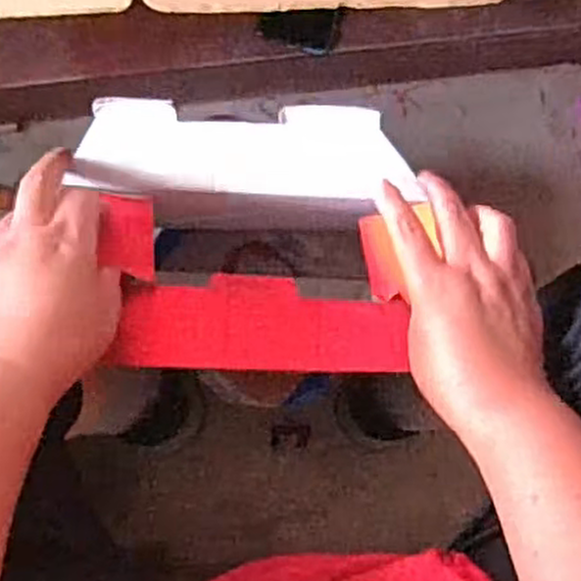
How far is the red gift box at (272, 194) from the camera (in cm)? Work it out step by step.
Edge pixels: (67, 184), (419, 187)
Real size ≈ 23.3 cm
Apparent size = √((419 − 67)² + (187 − 184)²) = 352 px
Focal length ≈ 780 px
Depth = focal length × real size / apparent size = 780 × 23.3 / 352 = 51.6 cm
